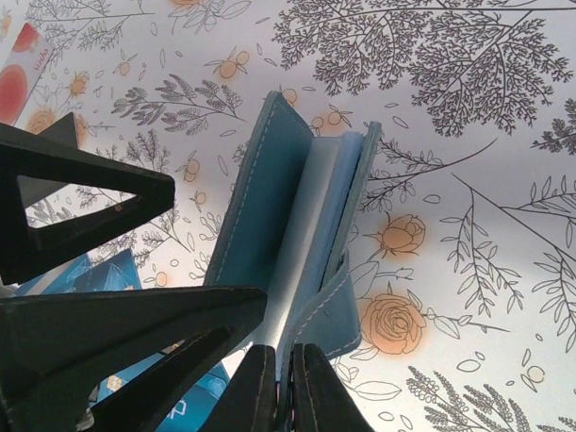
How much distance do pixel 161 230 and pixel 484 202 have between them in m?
0.177

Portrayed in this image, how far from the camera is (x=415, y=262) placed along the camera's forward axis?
179 mm

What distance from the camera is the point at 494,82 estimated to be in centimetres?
17.3

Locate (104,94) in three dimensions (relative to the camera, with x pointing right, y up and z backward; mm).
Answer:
(-130, 86, -284)

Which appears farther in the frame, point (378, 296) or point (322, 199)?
point (378, 296)

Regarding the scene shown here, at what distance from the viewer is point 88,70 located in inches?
11.61

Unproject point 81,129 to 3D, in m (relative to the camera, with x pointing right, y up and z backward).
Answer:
(-0.150, 0.063, -0.291)

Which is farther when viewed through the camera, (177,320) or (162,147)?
(162,147)

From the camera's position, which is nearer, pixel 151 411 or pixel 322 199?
pixel 151 411

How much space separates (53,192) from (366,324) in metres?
0.248

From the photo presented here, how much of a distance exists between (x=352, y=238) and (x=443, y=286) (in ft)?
0.149

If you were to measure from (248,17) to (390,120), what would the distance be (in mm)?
109

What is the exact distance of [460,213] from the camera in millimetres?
173

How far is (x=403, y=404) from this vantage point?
17.4cm

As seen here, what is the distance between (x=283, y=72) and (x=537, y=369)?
18.1 cm

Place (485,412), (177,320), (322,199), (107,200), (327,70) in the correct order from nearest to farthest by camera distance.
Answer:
1. (177,320)
2. (322,199)
3. (485,412)
4. (327,70)
5. (107,200)

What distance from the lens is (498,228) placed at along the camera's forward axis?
0.166 metres

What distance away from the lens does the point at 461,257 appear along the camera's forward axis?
171 millimetres

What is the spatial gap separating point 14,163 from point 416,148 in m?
0.160

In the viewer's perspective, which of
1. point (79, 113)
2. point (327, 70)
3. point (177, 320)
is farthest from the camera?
point (79, 113)

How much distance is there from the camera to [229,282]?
5.22 inches

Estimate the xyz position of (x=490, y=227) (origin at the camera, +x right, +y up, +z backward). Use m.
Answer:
(0.083, -0.005, -0.167)

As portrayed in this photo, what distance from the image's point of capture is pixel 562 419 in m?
0.149
